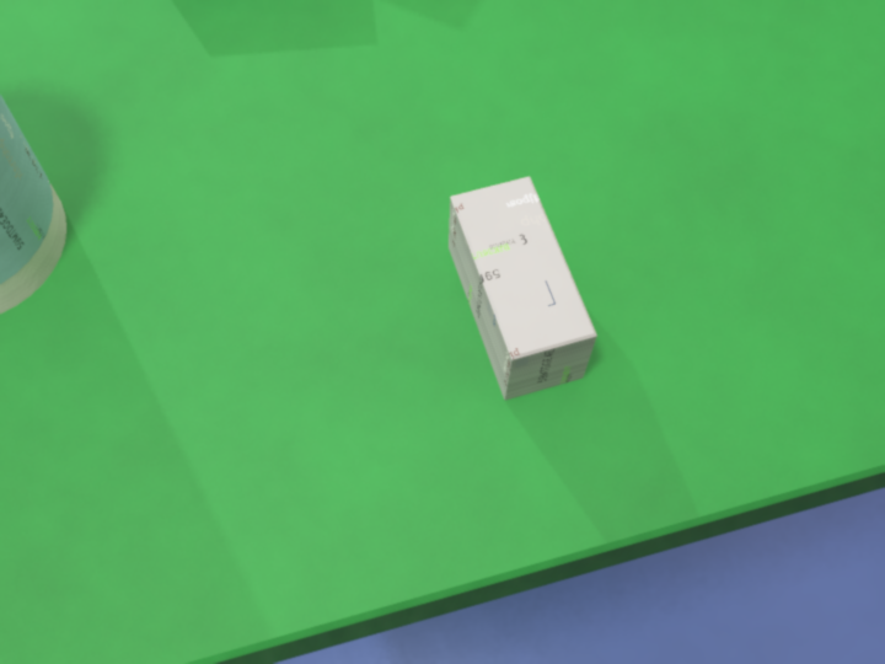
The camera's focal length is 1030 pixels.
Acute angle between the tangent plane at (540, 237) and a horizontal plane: 0°
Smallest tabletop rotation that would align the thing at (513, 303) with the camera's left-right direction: 73°
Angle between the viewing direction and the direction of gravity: 27°
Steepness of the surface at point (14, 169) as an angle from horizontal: 90°
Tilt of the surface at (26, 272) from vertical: 0°
